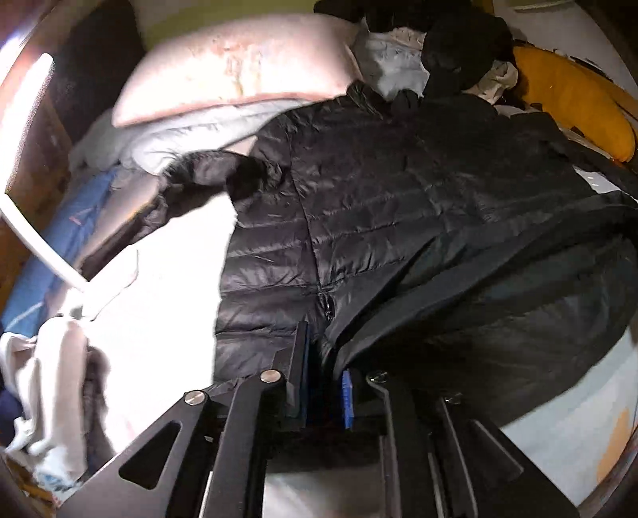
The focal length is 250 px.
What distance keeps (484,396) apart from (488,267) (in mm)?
83

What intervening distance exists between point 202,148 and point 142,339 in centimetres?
51.7

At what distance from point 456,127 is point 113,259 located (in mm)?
617

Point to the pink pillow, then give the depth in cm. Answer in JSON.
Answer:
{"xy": [239, 68], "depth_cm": 43.4}

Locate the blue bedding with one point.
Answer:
(74, 229)

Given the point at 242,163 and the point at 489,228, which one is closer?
the point at 489,228

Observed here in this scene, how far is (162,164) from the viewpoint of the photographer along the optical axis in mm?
546

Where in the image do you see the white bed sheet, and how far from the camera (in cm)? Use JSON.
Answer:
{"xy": [172, 287], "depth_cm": 24.9}

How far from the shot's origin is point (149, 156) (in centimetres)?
53.0

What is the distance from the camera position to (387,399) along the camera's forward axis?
0.217ft

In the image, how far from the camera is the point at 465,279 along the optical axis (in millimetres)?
133

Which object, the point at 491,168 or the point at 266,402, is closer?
the point at 266,402

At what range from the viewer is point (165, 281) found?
0.259m

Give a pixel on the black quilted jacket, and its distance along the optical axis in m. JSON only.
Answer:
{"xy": [379, 207], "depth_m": 0.232}

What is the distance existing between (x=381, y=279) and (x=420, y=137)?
0.883 ft

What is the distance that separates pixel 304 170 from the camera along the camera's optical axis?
306 millimetres

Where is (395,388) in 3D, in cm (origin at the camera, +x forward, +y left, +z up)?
(7.1, -2.6, -4.1)

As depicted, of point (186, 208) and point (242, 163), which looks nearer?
point (242, 163)

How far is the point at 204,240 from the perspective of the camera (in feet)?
0.965

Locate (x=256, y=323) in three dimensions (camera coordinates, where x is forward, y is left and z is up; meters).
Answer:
(0.182, 0.046, -0.045)

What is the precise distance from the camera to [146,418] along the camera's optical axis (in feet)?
0.504
